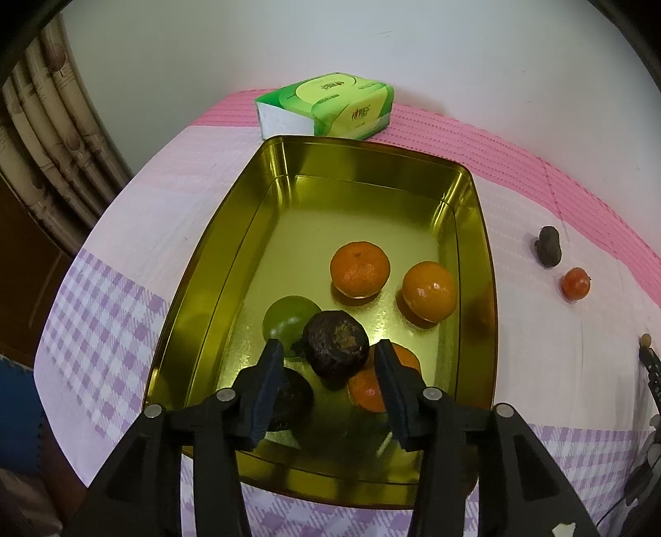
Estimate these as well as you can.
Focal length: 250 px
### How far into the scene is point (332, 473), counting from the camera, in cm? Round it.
12 cm

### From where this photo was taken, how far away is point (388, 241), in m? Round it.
0.20 m

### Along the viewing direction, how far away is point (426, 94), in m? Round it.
0.29 m

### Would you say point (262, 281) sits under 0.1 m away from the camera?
no

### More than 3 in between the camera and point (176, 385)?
yes

